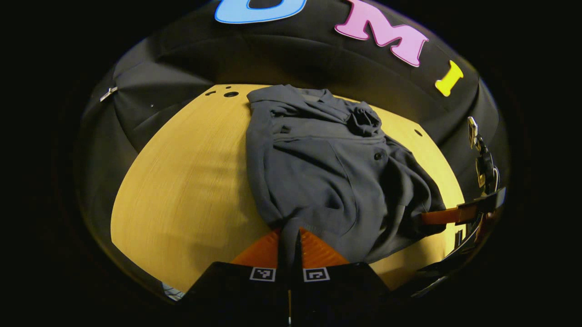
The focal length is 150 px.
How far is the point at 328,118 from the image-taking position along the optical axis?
33.7 centimetres

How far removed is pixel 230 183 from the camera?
20.5cm

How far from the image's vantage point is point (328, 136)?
28.1 centimetres

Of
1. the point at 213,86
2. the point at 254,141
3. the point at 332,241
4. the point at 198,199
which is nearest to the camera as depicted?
the point at 332,241

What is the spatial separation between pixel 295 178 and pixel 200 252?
0.184 metres

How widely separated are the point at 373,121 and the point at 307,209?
297 millimetres

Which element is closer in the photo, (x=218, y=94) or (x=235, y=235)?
(x=235, y=235)

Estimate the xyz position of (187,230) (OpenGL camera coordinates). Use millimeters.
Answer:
(-141, -98, -143)

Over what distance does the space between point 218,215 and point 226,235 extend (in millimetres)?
34

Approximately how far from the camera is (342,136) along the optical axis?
299 mm

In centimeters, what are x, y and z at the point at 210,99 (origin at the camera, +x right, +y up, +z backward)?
(-27.4, 26.0, -39.4)

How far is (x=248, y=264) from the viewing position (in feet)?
0.240

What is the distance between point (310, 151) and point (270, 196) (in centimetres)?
10.6

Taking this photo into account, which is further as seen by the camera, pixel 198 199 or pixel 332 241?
pixel 198 199

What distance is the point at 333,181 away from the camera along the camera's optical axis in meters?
0.213

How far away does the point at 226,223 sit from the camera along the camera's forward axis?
0.533 ft

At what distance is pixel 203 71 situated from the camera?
15.36 inches

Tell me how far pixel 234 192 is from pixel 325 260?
0.524 ft

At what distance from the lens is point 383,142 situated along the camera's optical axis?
0.315 m

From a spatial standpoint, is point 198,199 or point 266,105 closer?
point 198,199

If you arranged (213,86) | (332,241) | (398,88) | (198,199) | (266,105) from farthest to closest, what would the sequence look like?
(213,86) > (398,88) > (266,105) > (198,199) > (332,241)

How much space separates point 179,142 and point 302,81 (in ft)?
1.582

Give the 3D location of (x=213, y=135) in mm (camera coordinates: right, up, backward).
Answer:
(-165, 76, -273)
